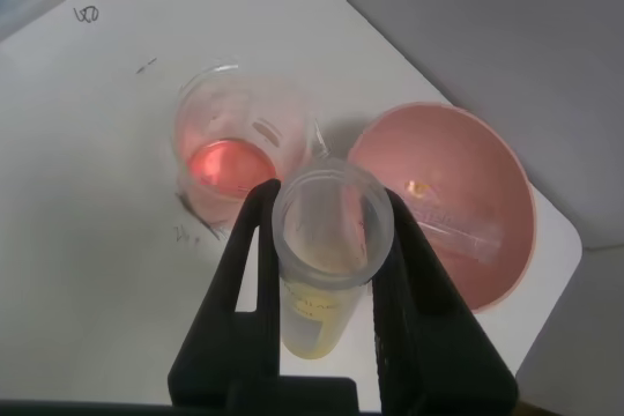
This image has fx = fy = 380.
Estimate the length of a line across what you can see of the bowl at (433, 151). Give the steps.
Physical size ~ 14.4 cm
Opposite edges: (392, 109), (524, 270)
Size in pixels = sqrt((524 - 392)**2 + (270 - 109)**2) = 208 px
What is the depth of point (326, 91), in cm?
33.7
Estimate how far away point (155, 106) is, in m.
0.297
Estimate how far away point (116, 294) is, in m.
0.261
